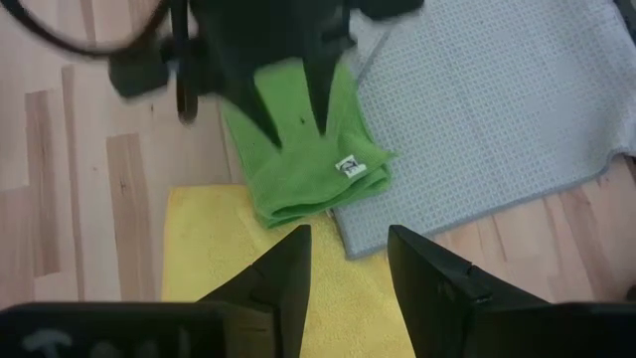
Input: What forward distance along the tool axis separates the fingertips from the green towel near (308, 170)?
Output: 20.8 cm.
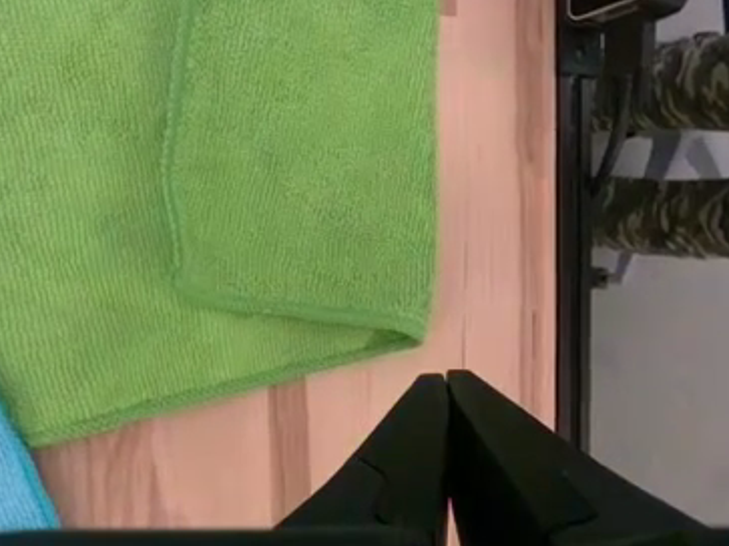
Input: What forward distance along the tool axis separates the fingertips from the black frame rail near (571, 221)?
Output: 21.2 cm.
